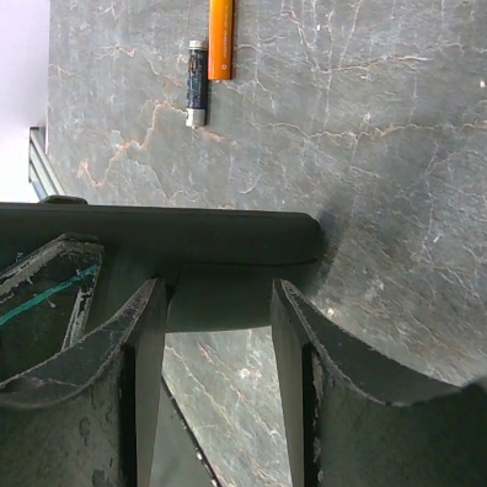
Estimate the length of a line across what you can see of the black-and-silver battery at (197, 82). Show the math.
True size: about 4.1 cm
Edge pixels: (196, 127), (199, 41)
Size in the image = sqrt((199 - 196)^2 + (127 - 41)^2) = 86 px
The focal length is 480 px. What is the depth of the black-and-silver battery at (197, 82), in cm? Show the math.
Depth = focal length * true size / size in the image = 480 * 4.1 / 86 = 22.9 cm
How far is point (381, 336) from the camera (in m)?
0.166
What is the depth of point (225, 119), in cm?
23.4
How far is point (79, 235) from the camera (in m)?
0.131
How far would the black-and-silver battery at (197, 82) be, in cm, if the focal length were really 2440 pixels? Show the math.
Depth = focal length * true size / size in the image = 2440 * 4.1 / 86 = 116.3 cm
